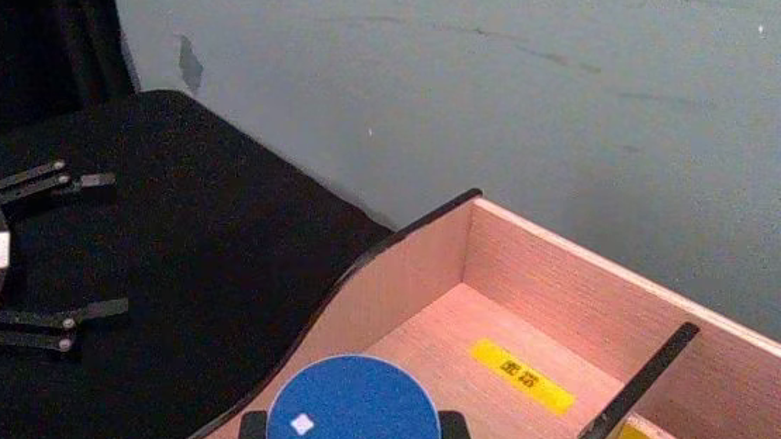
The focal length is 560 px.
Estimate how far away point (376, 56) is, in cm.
40.8
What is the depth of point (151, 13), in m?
0.710
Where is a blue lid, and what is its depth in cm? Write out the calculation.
Location: (353, 435)
Edges: (266, 436), (441, 436)
Apparent span = 441 - 266 = 175 px
Real span: about 4.7 cm
Depth = focal length * real span / apparent span = 560 * 4.7 / 175 = 15.0 cm
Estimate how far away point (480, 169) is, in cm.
37.5
